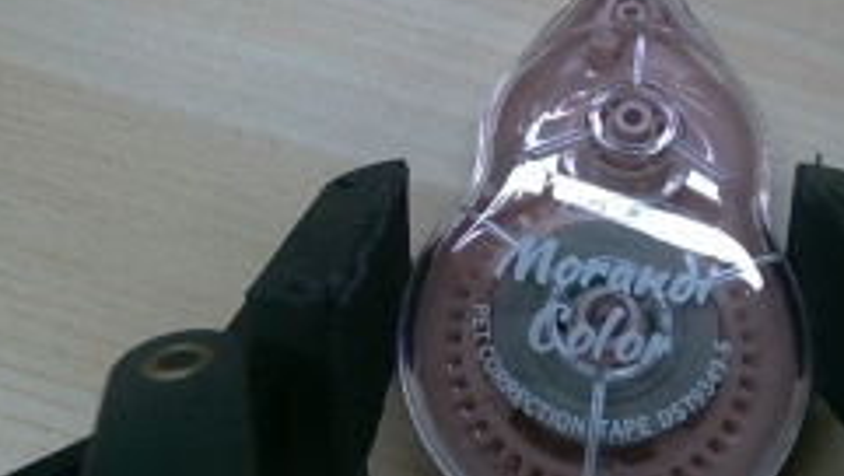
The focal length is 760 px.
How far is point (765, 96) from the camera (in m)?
0.131
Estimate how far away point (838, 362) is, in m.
0.084
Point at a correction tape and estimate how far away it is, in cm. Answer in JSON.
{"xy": [604, 351], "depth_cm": 7.9}
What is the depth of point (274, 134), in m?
0.126
